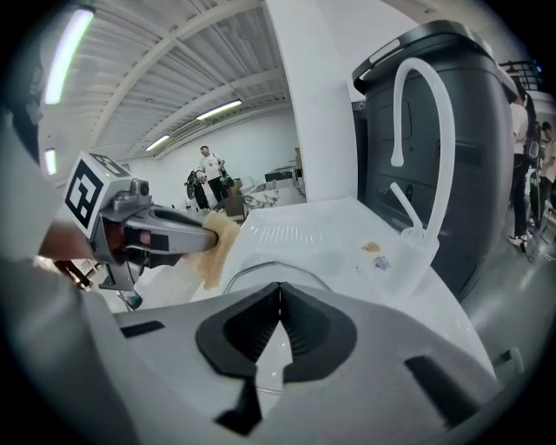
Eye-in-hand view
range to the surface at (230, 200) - 167.6 cm
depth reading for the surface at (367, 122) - 43.3 cm
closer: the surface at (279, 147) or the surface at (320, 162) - The surface at (320, 162)
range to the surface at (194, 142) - 369.5 cm
